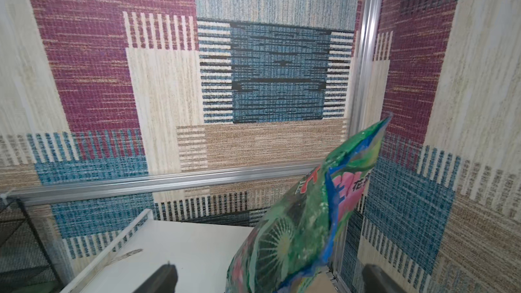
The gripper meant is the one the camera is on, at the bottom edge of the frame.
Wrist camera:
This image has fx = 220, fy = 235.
Along the tool's pointing axis, how far past the tip is the bag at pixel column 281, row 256 in cm?
Answer: 5.5
what's the side-to-side gap from the fingers to the bag
(Unit: cm) Count left as positive.
Answer: -0.8
